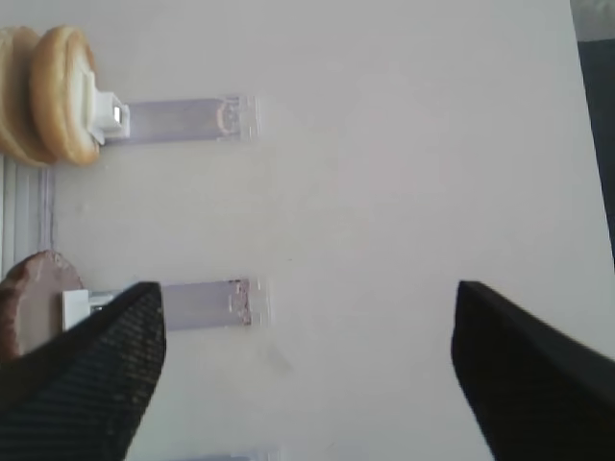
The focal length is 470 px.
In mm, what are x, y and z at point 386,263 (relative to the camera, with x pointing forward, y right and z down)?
(371, 61, 38)

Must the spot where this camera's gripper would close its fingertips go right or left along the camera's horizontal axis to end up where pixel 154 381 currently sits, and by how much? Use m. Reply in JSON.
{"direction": "left", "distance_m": 0.038}

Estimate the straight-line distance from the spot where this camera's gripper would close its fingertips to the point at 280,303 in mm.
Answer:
247

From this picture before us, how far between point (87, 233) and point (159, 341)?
284mm

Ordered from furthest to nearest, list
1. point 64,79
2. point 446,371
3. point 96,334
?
point 446,371 > point 64,79 > point 96,334

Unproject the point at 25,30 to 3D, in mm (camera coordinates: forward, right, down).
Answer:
(314, -189, -123)

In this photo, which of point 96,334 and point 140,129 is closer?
point 96,334

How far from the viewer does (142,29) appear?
15.44 inches

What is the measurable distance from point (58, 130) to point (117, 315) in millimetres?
239

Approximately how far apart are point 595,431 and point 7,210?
41.1 centimetres

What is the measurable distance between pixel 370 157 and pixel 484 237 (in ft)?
0.37

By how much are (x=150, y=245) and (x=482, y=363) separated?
0.31 m

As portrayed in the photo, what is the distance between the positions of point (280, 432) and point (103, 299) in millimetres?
165

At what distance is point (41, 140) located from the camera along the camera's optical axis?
321 mm

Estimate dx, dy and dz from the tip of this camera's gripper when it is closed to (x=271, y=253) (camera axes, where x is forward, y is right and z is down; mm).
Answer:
(247, -30, 5)

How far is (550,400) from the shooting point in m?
0.08

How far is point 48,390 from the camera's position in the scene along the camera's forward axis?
0.235 ft

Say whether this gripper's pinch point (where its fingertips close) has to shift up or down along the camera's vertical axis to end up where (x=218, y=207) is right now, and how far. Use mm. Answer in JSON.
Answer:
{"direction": "up", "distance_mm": 31}

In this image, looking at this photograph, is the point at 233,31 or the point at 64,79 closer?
the point at 64,79

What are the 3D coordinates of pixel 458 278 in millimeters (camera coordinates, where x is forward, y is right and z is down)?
(371, 117, 49)

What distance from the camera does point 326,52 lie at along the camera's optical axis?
39.3 centimetres

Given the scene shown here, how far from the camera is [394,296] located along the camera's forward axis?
0.37m

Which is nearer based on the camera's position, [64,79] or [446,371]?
[64,79]

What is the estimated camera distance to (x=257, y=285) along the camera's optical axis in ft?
1.20

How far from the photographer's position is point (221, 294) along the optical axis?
0.36 meters

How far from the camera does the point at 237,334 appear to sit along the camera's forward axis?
1.182 ft

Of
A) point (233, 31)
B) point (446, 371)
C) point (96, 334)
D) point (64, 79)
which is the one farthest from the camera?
point (233, 31)
